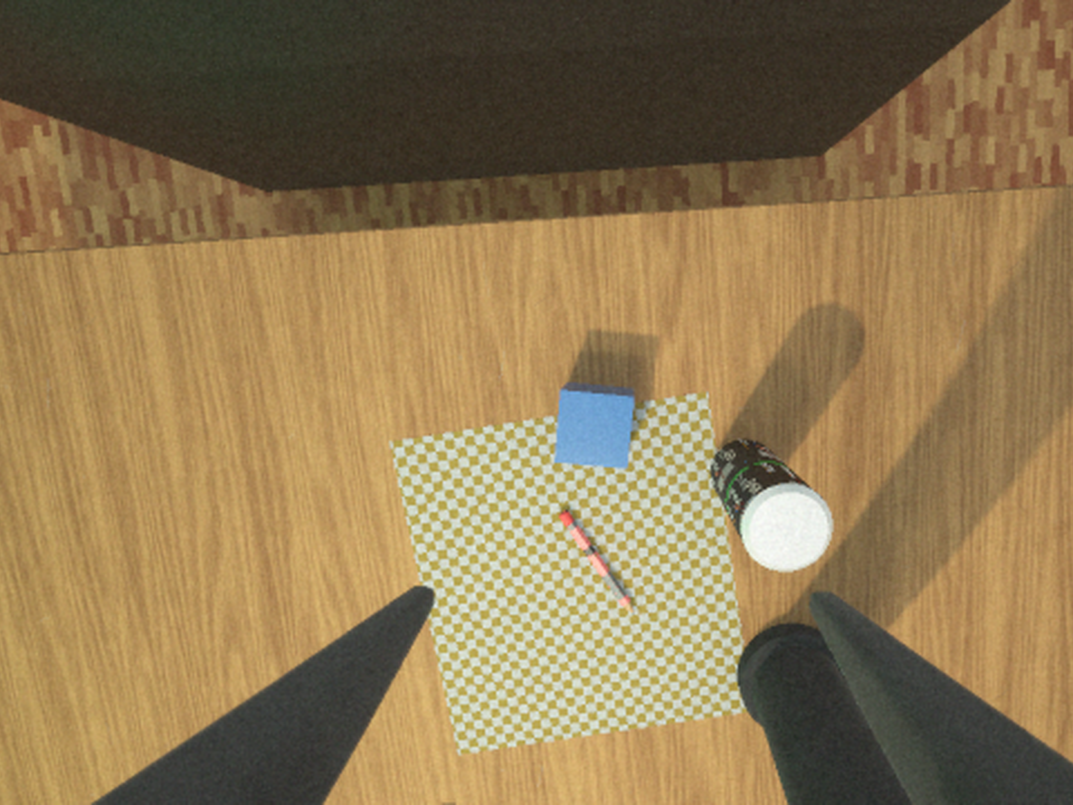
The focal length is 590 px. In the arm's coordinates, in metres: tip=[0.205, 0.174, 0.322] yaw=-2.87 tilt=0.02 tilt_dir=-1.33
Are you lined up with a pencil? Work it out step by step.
Pencil: pixel (595, 560)
Spot straight below the gripper: (623, 406)
Gap right in the image ≈ -0.020 m
Gap up in the image ≈ -0.130 m
Image right, in the arm's axes = (cos(yaw), sin(yaw)) = (cos(-2.87), sin(-2.87)) = (-0.963, -0.268)
Image up, in the arm's axes = (-sin(yaw), cos(yaw)) = (0.268, -0.963)
Move = gap right * image right + gap up * image up = -0.020 * (-0.963, -0.268) + (-0.130) * (0.268, -0.963) = (-0.016, 0.131) m
Goal = tip + move = (0.205, 0.174) + (-0.016, 0.131) = (0.189, 0.305) m
Length of the move = sqrt((-0.016)^2 + 0.131^2) = 0.132 m
Lined up (within 0.02 m)? 0.132 >= 0.02, so no
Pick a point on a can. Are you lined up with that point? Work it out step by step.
Can: pixel (770, 506)
Spot straight below the gripper: (623, 406)
Gap right in the image ≈ 0.084 m
Gap up in the image ≈ -0.043 m
Image right, in the arm's axes = (cos(yaw), sin(yaw)) = (cos(-2.87), sin(-2.87)) = (-0.963, -0.268)
Image up, in the arm's axes = (-sin(yaw), cos(yaw)) = (0.268, -0.963)
Move = gap right * image right + gap up * image up = 0.084 * (-0.963, -0.268) + (-0.043) * (0.268, -0.963) = (-0.092, 0.019) m
Goal = tip + move = (0.205, 0.174) + (-0.092, 0.019) = (0.113, 0.193) m
Length of the move = sqrt((-0.092)^2 + 0.019^2) = 0.094 m
Lined up (within 0.02 m)? 0.094 >= 0.02, so no
